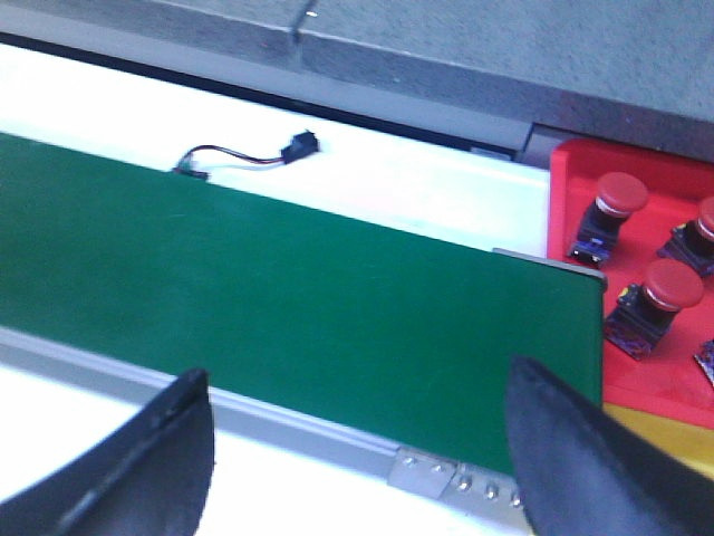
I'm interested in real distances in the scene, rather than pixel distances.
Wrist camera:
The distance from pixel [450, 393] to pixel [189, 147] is 0.344 meters.
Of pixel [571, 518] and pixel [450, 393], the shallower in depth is pixel [571, 518].
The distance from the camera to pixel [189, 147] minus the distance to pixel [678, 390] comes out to 0.121 meters.
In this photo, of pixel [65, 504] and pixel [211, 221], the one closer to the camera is pixel [65, 504].
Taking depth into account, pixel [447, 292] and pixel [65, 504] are 0.308 meters apart.
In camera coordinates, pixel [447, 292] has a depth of 0.360 meters.
